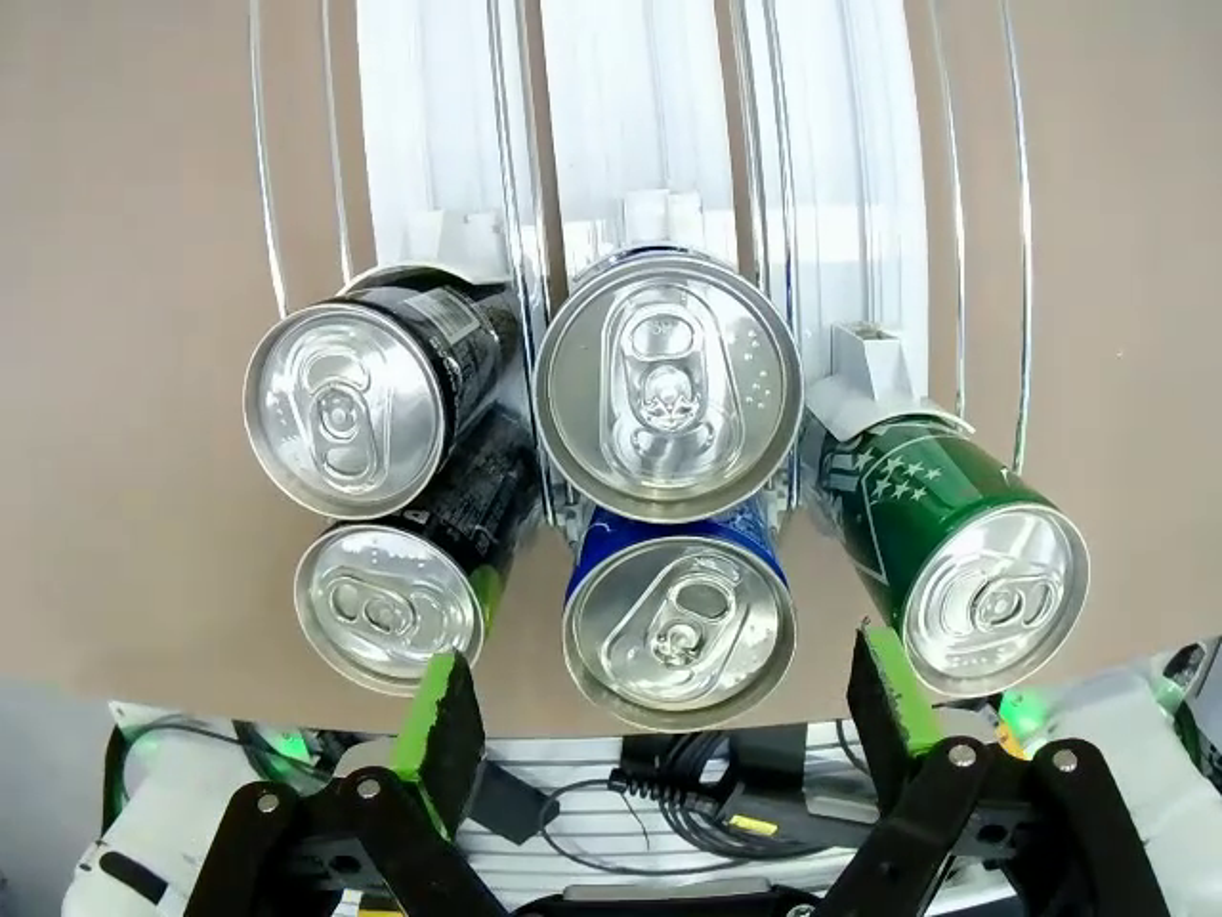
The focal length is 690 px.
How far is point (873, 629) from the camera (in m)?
0.13
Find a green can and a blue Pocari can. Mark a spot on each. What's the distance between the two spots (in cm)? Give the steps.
Green can: pixel (965, 554), depth ≈ 13.6 cm
Blue Pocari can: pixel (680, 625), depth ≈ 14.5 cm
Difference across the image ≈ 6.4 cm
Depth difference = 14.5 - 13.6 = 0.9 cm
Total distance = √(difference across the image² + depth difference²) = √(6.4² + 0.9²) = 6.5 cm
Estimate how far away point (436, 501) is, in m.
0.18
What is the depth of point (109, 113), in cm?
23.6
